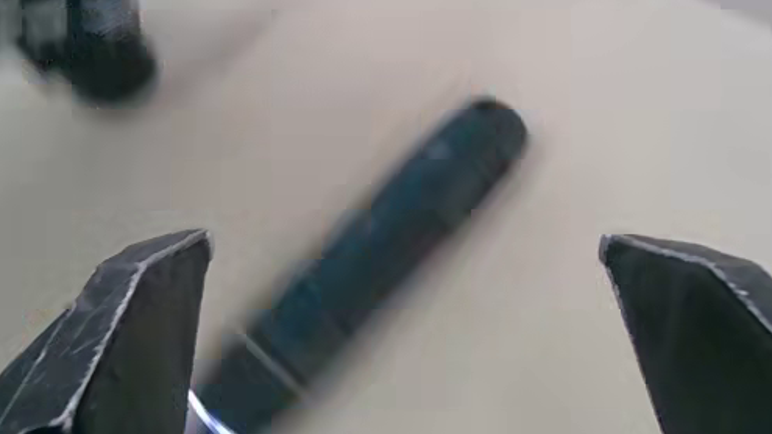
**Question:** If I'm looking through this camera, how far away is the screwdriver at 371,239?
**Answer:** 23.4 centimetres

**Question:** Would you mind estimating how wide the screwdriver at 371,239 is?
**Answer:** 3.1 centimetres

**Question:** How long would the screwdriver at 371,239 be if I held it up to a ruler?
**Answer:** 16.3 centimetres

